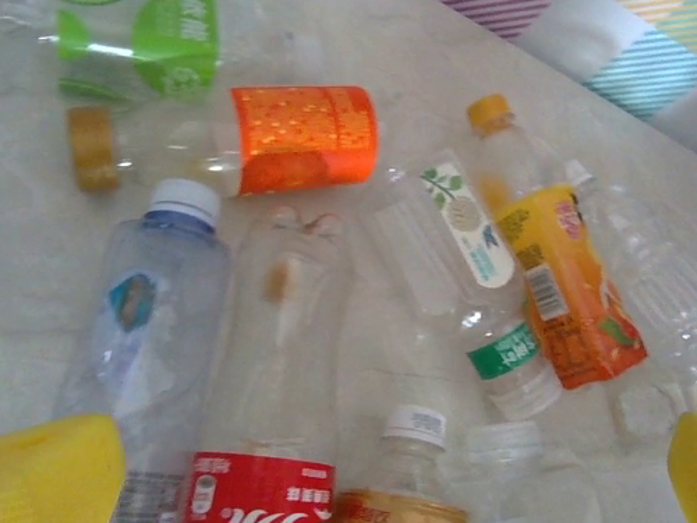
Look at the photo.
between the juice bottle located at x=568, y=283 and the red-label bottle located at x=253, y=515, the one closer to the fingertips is the red-label bottle.
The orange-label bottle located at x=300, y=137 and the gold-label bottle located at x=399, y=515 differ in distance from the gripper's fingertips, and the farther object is the orange-label bottle.
